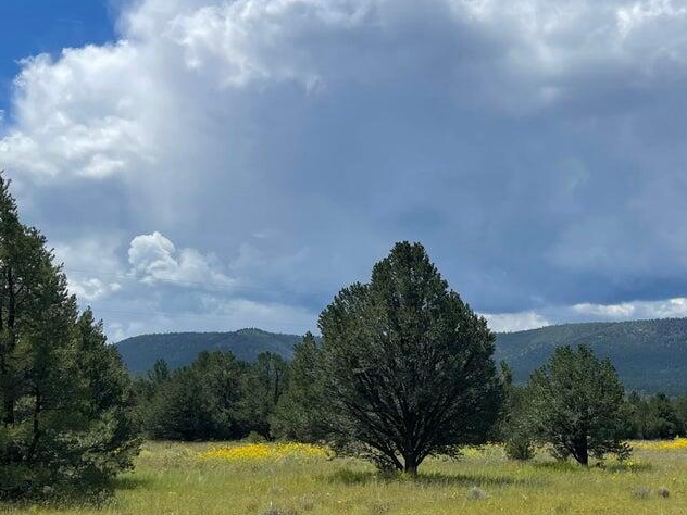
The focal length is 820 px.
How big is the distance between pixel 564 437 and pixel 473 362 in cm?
1148

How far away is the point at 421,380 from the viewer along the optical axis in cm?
3091

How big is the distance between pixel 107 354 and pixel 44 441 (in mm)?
9124

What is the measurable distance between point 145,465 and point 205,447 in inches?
1040

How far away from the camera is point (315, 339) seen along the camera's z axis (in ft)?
110

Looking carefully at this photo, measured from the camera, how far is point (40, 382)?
24.1m

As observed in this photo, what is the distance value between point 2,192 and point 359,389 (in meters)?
14.0

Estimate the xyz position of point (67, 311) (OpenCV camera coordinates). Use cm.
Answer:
(-799, 168, 2558)

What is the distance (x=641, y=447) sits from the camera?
6396 cm

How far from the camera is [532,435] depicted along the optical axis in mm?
40336

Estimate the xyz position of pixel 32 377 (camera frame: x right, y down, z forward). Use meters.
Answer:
(-8.54, 3.44, 24.17)

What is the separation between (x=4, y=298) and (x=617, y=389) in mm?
27177

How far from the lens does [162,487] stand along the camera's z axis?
27690 millimetres

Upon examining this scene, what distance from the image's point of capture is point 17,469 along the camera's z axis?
2310cm

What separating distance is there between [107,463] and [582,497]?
50.0 feet

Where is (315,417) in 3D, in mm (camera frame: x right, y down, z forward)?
(-984, 6330, 32120)

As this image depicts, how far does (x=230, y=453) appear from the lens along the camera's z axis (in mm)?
51491

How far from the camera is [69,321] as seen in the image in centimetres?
2559
